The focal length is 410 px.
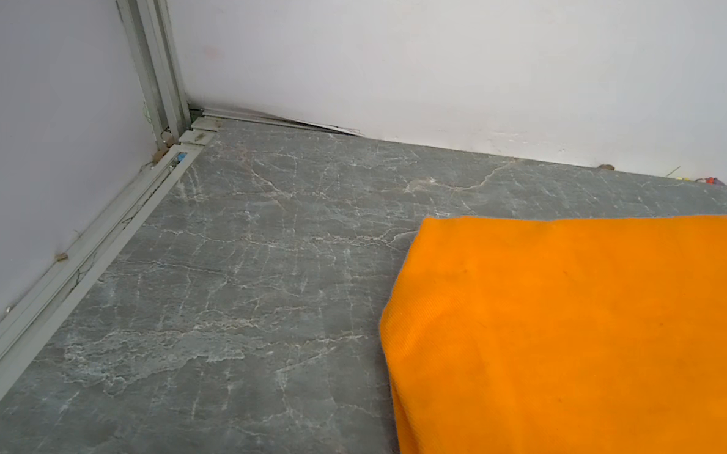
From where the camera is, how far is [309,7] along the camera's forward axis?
0.401 metres

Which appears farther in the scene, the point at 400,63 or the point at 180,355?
the point at 400,63

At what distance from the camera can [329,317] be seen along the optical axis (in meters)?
0.249

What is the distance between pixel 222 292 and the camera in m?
0.259

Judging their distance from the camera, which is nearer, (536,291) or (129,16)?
(536,291)

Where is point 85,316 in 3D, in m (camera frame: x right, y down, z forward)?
(-0.166, 0.051, 0.241)

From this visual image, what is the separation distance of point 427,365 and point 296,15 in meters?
0.337

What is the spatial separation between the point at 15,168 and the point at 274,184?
0.182 metres

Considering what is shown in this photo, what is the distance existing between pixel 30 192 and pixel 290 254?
20.1 centimetres

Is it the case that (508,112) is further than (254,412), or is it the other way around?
(508,112)

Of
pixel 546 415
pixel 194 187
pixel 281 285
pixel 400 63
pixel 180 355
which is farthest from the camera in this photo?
pixel 400 63

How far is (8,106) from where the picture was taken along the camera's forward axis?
0.292 meters

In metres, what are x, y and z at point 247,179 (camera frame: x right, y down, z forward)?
(-0.100, -0.036, 0.358)

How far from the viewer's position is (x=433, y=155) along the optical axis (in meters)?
0.412

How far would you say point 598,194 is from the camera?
1.242ft

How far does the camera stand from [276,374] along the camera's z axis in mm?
218

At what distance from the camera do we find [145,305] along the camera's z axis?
0.248 metres

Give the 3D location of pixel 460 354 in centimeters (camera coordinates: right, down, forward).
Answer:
(4.8, 6.0, 20.0)

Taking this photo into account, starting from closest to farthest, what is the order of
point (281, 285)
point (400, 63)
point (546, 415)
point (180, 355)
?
point (546, 415) → point (180, 355) → point (281, 285) → point (400, 63)

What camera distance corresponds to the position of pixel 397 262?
29.2cm

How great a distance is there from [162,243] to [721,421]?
332mm

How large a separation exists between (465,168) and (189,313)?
27.2cm

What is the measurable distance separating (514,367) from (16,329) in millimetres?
322
